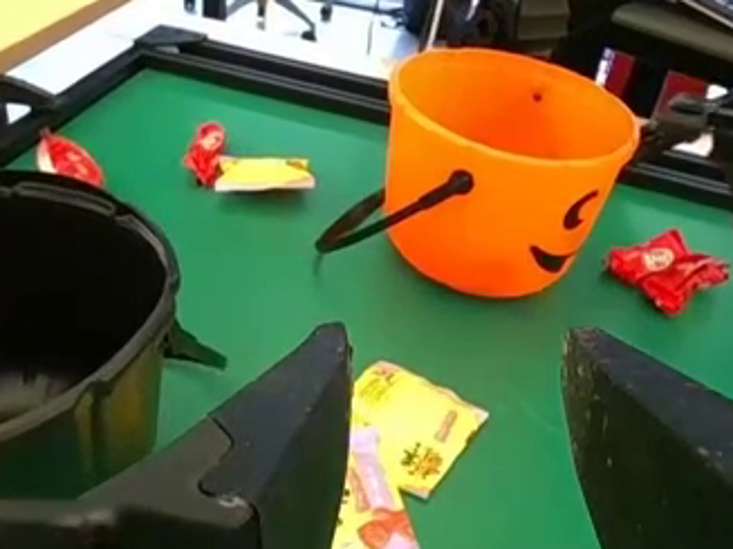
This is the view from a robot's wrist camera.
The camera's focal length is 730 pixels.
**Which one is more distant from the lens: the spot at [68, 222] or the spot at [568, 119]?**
The farther one is the spot at [568, 119].

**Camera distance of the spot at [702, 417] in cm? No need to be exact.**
Close to 7 cm.

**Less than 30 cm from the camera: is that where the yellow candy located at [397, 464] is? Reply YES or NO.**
NO

